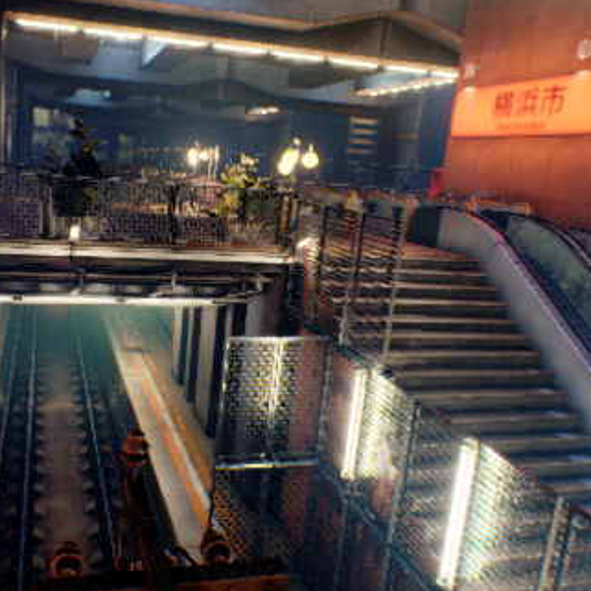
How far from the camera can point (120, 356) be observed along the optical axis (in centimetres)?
2300

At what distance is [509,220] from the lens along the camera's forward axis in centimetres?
1602

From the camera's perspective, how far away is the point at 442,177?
22.3 metres

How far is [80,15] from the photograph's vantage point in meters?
19.3

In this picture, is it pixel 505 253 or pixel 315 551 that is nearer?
pixel 315 551

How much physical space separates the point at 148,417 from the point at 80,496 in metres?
3.33

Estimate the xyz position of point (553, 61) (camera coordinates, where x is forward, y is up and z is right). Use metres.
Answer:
(18.03, 6.63, 7.01)

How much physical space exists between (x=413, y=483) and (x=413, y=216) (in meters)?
8.90

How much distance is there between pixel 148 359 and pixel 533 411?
1522cm

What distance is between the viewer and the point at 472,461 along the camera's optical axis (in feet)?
25.2

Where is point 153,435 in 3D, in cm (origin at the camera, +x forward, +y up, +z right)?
(1690, -408, -423)

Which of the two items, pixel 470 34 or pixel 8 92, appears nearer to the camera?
pixel 470 34

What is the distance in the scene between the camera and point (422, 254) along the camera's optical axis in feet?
45.8

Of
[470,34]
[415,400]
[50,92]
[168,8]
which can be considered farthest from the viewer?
[50,92]

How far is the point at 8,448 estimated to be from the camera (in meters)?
17.5

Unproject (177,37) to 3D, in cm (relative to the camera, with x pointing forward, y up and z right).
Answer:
(2139, 972, -450)

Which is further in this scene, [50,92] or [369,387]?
[50,92]

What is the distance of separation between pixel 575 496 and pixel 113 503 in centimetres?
1054

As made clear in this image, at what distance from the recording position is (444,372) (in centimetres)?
1131

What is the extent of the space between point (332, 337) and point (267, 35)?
50.9ft

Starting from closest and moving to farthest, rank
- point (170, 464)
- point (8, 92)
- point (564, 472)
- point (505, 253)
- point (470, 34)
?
point (564, 472)
point (505, 253)
point (170, 464)
point (470, 34)
point (8, 92)

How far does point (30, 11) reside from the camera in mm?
18641

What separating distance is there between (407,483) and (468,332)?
392cm
